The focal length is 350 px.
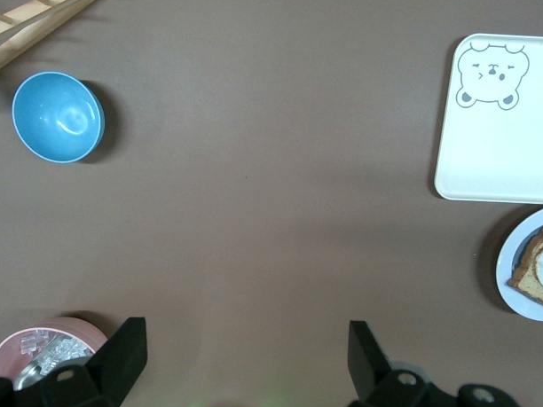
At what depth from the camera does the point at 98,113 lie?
518mm

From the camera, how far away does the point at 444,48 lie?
553 mm

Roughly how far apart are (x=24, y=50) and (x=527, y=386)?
1.10 meters

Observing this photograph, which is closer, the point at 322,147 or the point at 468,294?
the point at 322,147

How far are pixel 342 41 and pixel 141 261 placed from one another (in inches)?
19.98

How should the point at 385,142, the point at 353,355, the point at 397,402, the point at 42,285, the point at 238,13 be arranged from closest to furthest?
the point at 397,402
the point at 353,355
the point at 238,13
the point at 385,142
the point at 42,285

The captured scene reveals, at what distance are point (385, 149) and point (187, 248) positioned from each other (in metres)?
0.39

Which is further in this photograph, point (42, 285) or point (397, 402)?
point (42, 285)

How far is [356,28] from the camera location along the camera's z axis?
21.48 inches

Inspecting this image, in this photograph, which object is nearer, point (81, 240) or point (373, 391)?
point (373, 391)

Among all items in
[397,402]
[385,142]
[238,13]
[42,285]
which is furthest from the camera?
[42,285]

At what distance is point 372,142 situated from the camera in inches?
22.90

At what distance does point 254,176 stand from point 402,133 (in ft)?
0.85

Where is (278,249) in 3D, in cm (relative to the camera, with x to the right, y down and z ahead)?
(1.2, 8.3, 61.7)

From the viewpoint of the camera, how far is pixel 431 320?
0.65 metres

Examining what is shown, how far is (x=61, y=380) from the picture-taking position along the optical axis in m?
0.10

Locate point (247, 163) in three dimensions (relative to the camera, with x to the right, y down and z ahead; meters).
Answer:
(-0.042, -0.068, 0.586)

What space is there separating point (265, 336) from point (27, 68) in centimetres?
61.5

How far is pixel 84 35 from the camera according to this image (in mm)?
542

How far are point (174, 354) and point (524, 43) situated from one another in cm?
81.4

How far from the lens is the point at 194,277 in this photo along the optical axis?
62.7 cm

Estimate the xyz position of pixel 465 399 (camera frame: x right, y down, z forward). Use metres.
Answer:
(0.055, 0.055, 0.096)

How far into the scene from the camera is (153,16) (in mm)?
538
